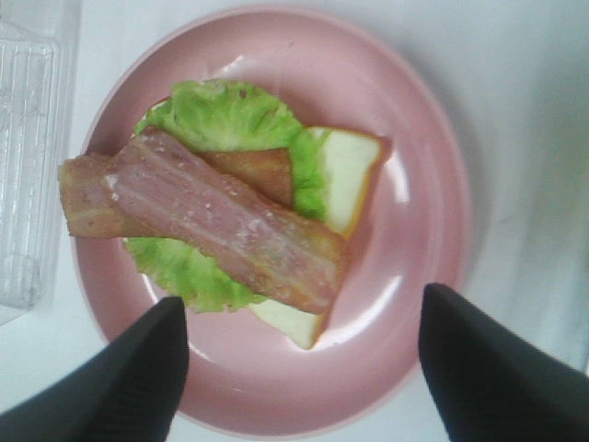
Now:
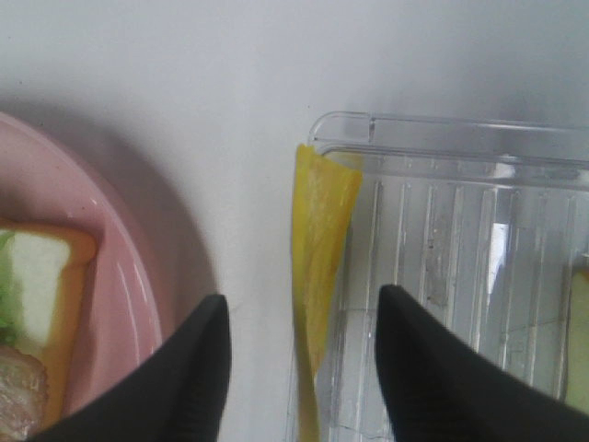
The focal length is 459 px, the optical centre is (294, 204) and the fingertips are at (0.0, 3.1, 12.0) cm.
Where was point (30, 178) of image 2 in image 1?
[331, 89]
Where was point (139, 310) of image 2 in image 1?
[420, 211]
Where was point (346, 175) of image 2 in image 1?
out of view
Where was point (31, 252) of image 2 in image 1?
[344, 149]
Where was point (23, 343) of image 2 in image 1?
[329, 224]
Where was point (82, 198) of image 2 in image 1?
[379, 109]
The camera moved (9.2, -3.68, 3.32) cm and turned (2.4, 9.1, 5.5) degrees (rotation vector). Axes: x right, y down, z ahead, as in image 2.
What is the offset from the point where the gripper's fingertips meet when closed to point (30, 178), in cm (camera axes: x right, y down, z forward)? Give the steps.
In image 1: (331, 89)
Lens distortion: small
With the camera's turn undone = (331, 89) rotated by (-2.4, -9.1, -5.5) degrees = (248, 110)
Parallax in x = 248 - 30 = 218 px
Pixels from centre = 248 - 294 = -46 px
Depth = (focal length * move right - pixels from centre * move ahead) / parallax = (459 * 9.2 - (-46) * 3.32) / 218 = (4222.8 - (-152.72)) / 218 = 4375.52 / 218 = 20.1 cm
Right of the camera: about -11.4 cm
Down from the camera: about -1.1 cm
From the fingertips = (right, down, depth) - fingertips = (-11.4, -1.1, 20.1) - (0.0, 3.1, 12.0) = (-11.4, -4.2, 8.1) cm
Between the fingers? no
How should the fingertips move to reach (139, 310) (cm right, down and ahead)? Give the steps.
In image 1: (420, 211)
Lens distortion: small
With the camera's turn undone = (420, 211) rotated by (-2.4, -9.1, -5.5) degrees = (345, 221)
Parallax in x = 345 - 139 = 206 px
Pixels from centre = 345 - 294 = 51 px
Depth = (focal length * move right - pixels from centre * move ahead) / parallax = (459 * 9.2 - 51 * 3.32) / 206 = (4222.8 - 169.32) / 206 = 4053.48 / 206 = 19.7 cm
Right of the camera = (x - centre x) * depth / focal length = (139 - 294) * 19.7 / 459 = -6.7 cm
Down from the camera = (y - centre y) * depth / focal length = (310 - 204) * 19.7 / 459 = 4.5 cm
From the fingertips = (right, down, depth) - fingertips = (-6.7, 4.5, 19.7) - (0.0, 3.1, 12.0) = (-6.7, 1.4, 7.7) cm
Between the fingers? no
